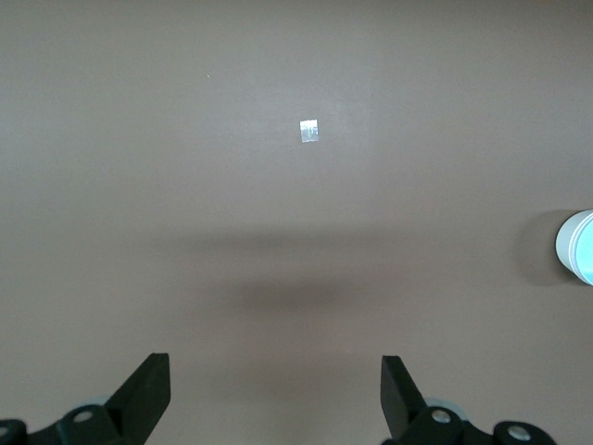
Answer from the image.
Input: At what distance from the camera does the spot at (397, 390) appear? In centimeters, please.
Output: 12.3 centimeters
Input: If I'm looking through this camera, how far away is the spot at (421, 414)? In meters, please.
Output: 0.108 meters
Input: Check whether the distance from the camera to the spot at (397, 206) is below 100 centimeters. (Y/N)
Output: Y
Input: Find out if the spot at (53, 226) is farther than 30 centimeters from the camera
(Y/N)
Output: Y
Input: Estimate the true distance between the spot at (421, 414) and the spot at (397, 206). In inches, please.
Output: 18.0 inches
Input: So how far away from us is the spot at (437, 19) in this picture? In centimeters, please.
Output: 49.1 centimeters
